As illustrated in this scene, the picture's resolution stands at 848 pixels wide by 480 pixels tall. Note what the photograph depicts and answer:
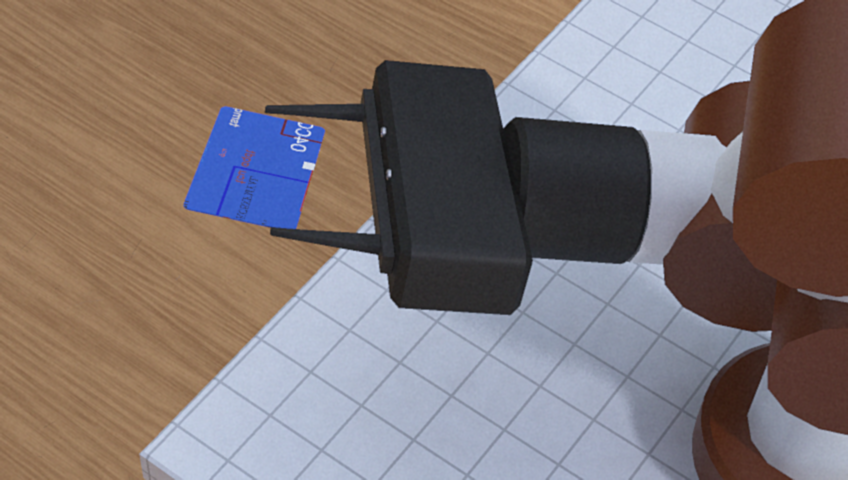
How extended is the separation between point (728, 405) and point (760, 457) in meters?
0.034

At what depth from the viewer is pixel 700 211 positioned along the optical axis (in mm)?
815

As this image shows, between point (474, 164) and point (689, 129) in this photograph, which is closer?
point (474, 164)

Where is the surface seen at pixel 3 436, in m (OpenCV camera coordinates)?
(-0.459, 0.214, 1.808)

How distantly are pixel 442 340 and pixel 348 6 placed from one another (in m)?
1.345

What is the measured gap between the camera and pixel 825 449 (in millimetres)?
835

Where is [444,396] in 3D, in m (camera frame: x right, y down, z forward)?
(0.011, 0.087, 0.924)

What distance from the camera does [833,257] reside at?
0.696m

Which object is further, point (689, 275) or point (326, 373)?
point (326, 373)

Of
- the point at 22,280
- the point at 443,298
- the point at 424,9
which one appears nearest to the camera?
the point at 443,298

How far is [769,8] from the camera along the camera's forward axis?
112.4cm

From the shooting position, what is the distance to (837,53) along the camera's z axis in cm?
68.6

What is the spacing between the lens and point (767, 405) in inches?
33.34

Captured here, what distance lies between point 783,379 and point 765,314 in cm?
8.2

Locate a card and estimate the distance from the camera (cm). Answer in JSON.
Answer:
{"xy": [255, 169], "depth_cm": 80.6}

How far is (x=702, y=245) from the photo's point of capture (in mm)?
816

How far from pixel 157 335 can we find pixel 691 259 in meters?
1.162

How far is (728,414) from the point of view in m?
0.885
